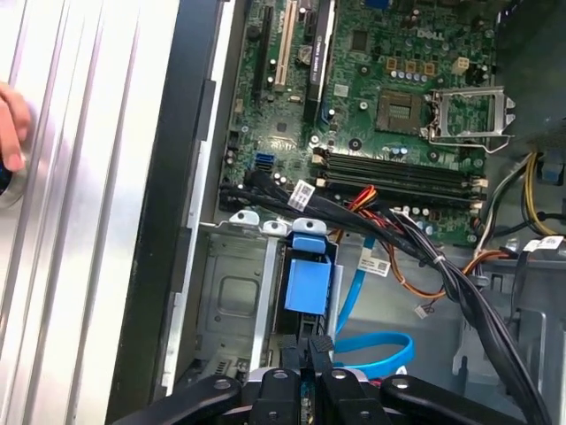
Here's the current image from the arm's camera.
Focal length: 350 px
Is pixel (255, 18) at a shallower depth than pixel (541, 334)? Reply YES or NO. NO
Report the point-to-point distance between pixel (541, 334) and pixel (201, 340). 26.9 centimetres
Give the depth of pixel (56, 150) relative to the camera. 35.0 centimetres
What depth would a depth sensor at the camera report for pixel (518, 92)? 30.6 centimetres
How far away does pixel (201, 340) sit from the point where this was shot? 32.7 centimetres
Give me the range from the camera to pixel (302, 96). 33.7 centimetres
